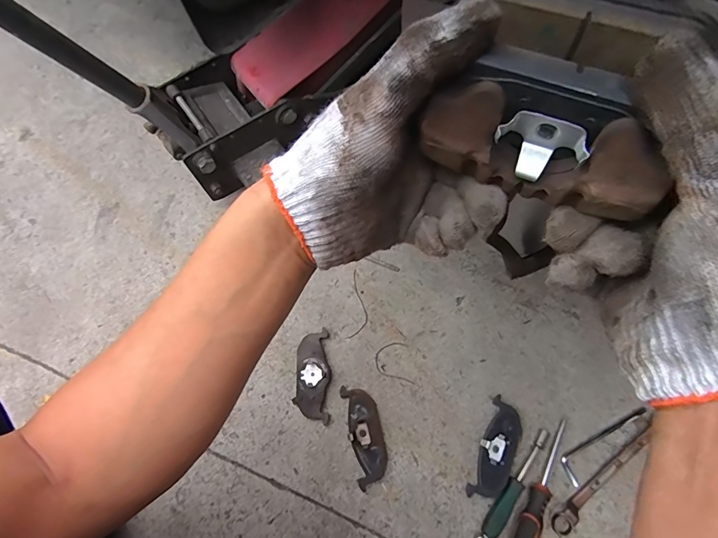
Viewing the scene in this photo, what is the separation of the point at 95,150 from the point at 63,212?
14.6 centimetres

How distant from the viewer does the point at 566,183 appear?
0.619 ft

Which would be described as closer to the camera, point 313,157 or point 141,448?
point 313,157

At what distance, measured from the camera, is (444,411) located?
605 millimetres

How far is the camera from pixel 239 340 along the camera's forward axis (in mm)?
236

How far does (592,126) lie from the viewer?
0.168 metres

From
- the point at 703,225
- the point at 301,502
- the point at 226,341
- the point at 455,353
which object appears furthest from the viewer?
the point at 455,353

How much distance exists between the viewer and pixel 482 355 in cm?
63.1

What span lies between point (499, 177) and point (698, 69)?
0.086m

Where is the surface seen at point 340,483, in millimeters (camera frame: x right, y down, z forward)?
(-27, 311, 575)

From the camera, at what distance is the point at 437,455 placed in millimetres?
585

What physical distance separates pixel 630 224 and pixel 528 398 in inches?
19.17

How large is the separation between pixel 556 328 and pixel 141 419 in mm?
609

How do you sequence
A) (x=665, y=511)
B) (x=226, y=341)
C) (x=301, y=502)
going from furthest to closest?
(x=301, y=502) → (x=226, y=341) → (x=665, y=511)

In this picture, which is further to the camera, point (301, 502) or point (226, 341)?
point (301, 502)

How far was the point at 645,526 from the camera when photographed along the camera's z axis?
169mm

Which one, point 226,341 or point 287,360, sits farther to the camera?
point 287,360

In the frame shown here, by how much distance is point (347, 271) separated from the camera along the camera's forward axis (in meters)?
0.692

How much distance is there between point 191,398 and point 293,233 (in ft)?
0.397

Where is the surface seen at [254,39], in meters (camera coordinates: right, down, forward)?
(-0.180, -0.394, 0.680)

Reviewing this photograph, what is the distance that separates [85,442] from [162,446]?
0.045 meters

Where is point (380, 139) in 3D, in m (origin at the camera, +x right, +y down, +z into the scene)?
(0.010, -0.059, 0.182)

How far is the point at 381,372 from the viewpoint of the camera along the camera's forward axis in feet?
2.062
